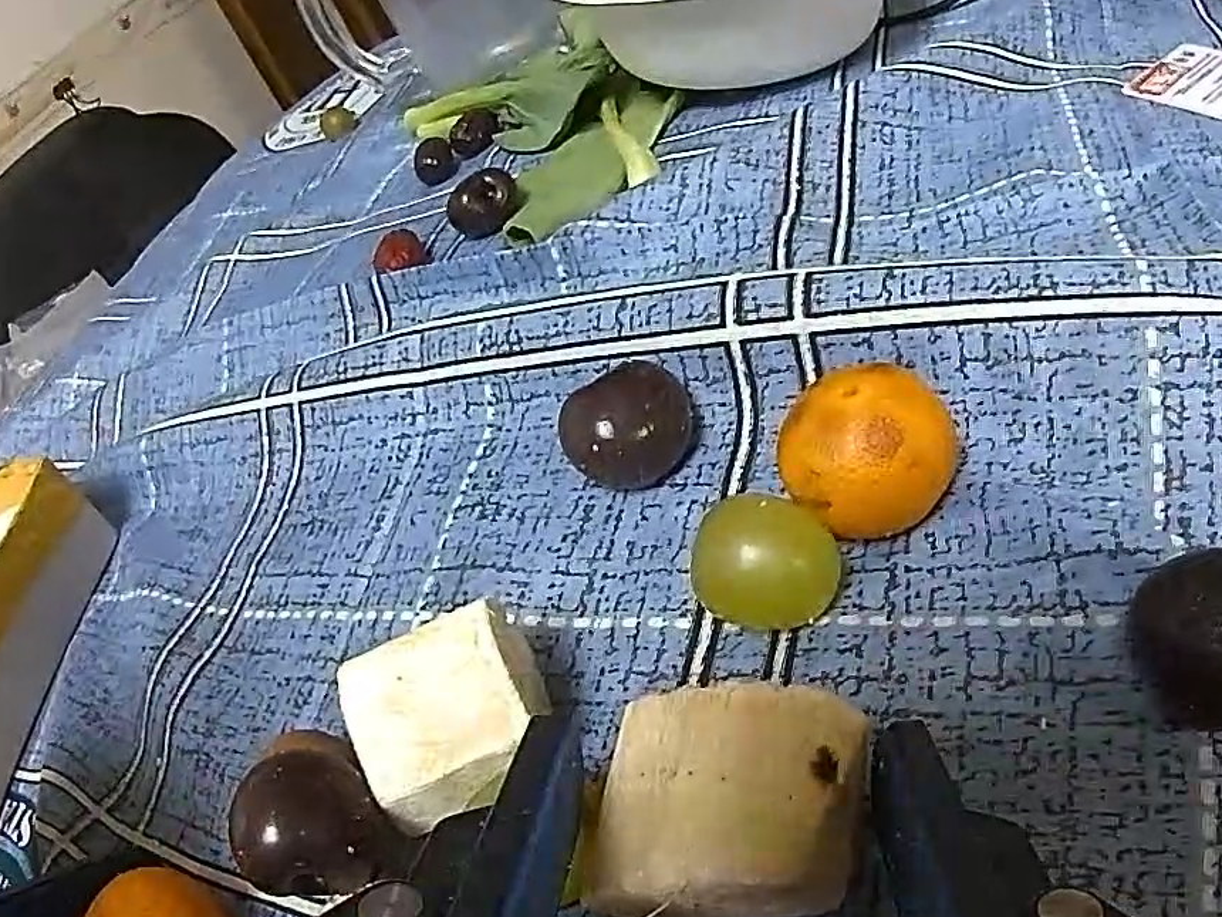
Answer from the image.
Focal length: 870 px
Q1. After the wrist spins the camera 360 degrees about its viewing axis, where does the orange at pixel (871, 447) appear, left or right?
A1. right

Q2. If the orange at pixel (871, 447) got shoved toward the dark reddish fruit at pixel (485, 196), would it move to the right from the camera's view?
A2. no

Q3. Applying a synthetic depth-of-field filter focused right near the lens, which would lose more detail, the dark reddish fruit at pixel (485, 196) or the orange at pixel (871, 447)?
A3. the dark reddish fruit

